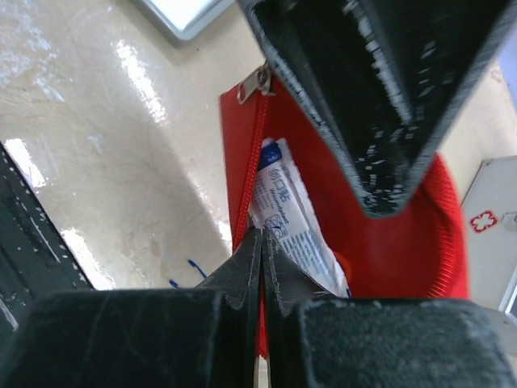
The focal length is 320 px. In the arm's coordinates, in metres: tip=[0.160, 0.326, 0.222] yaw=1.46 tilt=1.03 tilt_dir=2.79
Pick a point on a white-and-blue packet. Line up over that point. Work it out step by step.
White-and-blue packet: at (284, 212)
Going straight down, the gripper lands at: (192, 234)
Error right in the picture ≈ 0.005 m
Error up in the picture ≈ 0.011 m
Picture right, in the arm's axes = (cos(yaw), sin(yaw)) = (cos(1.46), sin(1.46)) = (0.111, 0.994)
Picture up, in the arm's axes = (-sin(yaw), cos(yaw)) = (-0.994, 0.111)
Move = error right · picture right + error up · picture up = 0.005 · (0.111, 0.994) + 0.011 · (-0.994, 0.111) = (-0.010, 0.006) m
Goal = tip + move = (0.160, 0.326) + (-0.010, 0.006) = (0.150, 0.332) m
Length of the move = √((-0.010)² + 0.006²) = 0.012 m
Already lined up (within 0.02 m)? 0.012 < 0.02, so yes
